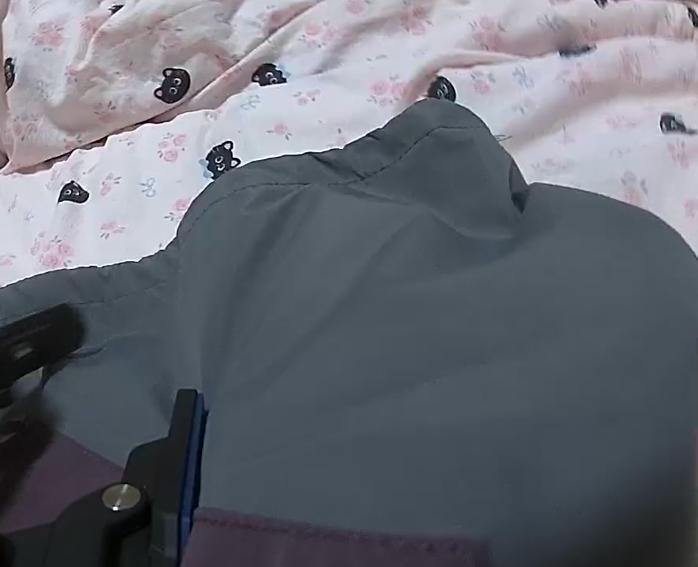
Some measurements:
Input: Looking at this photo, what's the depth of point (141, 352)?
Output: 14.8 cm
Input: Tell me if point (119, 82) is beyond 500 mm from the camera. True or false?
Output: false
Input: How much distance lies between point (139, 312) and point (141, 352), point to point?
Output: 2.2 cm
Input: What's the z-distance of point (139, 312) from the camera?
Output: 16.4 cm
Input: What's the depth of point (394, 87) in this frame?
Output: 31.6 cm
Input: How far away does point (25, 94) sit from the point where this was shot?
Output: 33.7 cm
